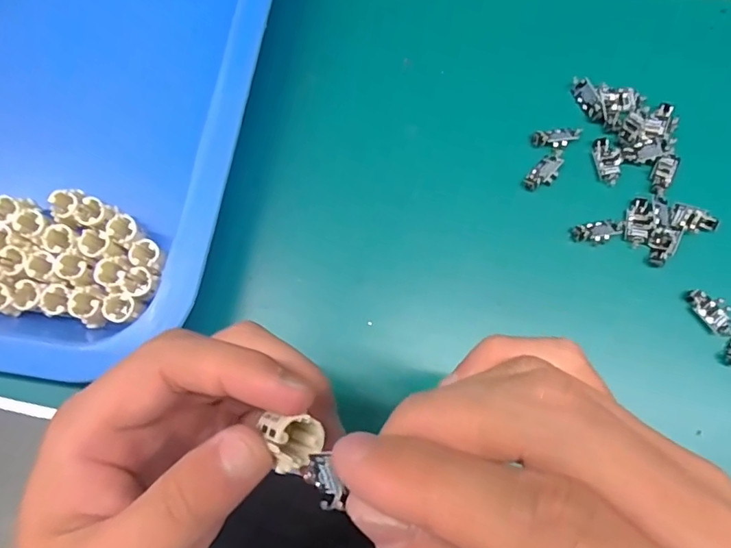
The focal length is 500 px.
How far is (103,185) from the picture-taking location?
38.6cm

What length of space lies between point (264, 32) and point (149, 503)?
0.22 m

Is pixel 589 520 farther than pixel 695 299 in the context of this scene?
No

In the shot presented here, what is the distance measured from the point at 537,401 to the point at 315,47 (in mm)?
233

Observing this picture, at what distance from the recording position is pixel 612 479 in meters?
0.10

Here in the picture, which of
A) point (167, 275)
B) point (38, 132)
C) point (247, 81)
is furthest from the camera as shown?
point (38, 132)

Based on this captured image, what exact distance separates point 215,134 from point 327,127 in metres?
0.06

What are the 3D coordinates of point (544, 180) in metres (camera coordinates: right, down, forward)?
(0.095, -0.050, 0.269)

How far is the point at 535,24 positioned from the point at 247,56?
172 mm

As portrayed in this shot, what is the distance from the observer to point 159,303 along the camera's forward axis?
0.22 meters

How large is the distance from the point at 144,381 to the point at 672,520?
13.2 centimetres

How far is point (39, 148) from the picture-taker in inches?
13.15

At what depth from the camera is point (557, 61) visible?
0.962 ft

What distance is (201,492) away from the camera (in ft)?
0.46

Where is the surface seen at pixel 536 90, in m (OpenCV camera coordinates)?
(0.097, -0.104, 0.286)

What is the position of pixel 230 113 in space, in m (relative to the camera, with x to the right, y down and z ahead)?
(-0.065, -0.077, 0.240)

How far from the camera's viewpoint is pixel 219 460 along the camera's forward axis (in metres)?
0.14

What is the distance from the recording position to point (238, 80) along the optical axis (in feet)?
0.80

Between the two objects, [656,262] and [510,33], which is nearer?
[656,262]

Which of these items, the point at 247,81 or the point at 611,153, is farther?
the point at 611,153

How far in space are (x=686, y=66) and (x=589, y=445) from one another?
0.29 meters

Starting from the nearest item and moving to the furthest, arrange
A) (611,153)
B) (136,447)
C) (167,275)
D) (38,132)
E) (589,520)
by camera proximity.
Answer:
(589,520) → (136,447) → (167,275) → (611,153) → (38,132)

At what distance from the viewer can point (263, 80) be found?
0.830ft
